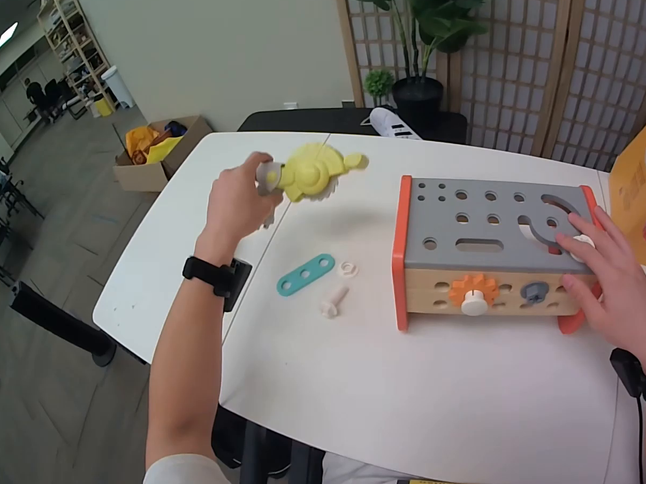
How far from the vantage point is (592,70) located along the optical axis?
0.75 m

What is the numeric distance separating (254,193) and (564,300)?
0.40 m

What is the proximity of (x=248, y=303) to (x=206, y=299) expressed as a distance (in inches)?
7.05

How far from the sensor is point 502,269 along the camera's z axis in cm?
29.9

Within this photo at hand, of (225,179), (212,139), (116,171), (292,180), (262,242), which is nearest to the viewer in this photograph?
(225,179)

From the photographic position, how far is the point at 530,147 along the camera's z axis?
112.1cm

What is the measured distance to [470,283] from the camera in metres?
0.31

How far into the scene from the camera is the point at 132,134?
6.384ft

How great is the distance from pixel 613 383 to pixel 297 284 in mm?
509

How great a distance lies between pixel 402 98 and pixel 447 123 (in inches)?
8.70

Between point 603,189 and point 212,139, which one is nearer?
point 603,189

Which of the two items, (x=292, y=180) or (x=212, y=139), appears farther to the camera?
(x=212, y=139)

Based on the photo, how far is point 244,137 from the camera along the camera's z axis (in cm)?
84.5

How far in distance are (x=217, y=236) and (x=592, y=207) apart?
44.2 centimetres

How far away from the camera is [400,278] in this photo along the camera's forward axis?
1.096 ft

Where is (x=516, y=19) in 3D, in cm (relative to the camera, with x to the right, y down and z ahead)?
(60.0, -75.1, 75.9)

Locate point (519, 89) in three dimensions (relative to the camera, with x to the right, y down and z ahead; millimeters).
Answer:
(710, -582, 969)

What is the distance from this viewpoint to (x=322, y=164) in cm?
42.7

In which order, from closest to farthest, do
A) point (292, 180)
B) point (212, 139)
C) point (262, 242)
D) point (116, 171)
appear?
1. point (292, 180)
2. point (262, 242)
3. point (212, 139)
4. point (116, 171)

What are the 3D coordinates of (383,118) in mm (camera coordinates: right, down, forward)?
(179, -384, 958)

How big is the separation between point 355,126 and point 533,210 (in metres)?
0.91

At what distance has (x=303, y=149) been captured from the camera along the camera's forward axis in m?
0.44
